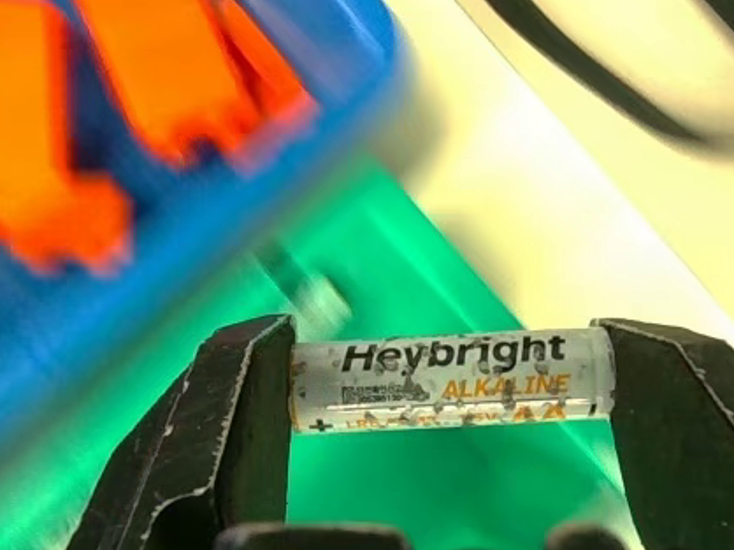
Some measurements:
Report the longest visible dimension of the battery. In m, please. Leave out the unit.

0.047

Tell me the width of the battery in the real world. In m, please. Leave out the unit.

0.013

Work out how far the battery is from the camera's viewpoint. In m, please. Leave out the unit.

0.102

